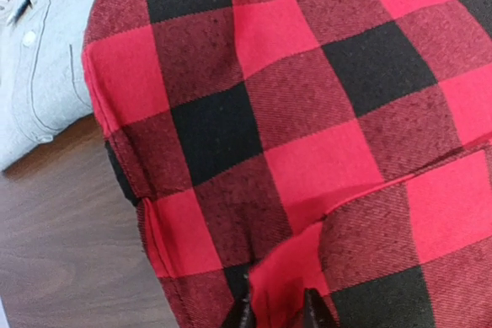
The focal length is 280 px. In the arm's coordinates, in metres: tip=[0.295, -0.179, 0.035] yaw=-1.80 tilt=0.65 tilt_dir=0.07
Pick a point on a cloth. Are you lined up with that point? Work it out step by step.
Cloth: at (317, 109)
Going straight down, the gripper lands at: (287, 289)
Offset right in the picture ≈ 0.014 m
Offset up in the picture ≈ 0.074 m
Picture right, in the arm's axes = (cos(yaw), sin(yaw)) = (cos(-1.80), sin(-1.80)) = (-0.227, -0.974)
Picture up, in the arm's axes = (-sin(yaw), cos(yaw)) = (0.974, -0.227)
Move = offset right · picture right + offset up · picture up = 0.014 · (-0.227, -0.974) + 0.074 · (0.974, -0.227) = (0.069, -0.030) m
Target = tip + move = (0.295, -0.179) + (0.069, -0.030) = (0.364, -0.209) m
Length of the move = √(0.069² + (-0.030)²) = 0.075 m
Lined up (within 0.02 m)? 0.075 ≥ 0.02, so no
